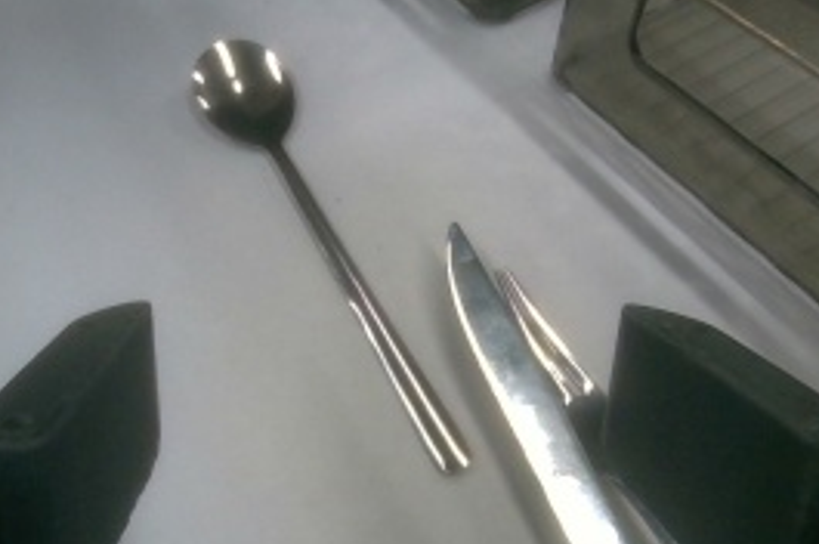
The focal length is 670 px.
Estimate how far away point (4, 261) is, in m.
0.23
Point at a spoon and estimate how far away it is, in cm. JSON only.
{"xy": [242, 81], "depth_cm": 25.4}
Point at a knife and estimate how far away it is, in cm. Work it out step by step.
Pixel: (526, 397)
Opposite edges: (528, 469), (581, 442)
Size in pixels = sqrt((581 - 528)**2 + (469 - 442)**2) = 59 px
Real size ~ 1.5 cm
Distance = focal length * real size / size in pixels = 670 * 1.5 / 59 = 17.0 cm
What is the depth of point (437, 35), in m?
0.27
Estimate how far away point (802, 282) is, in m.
0.20
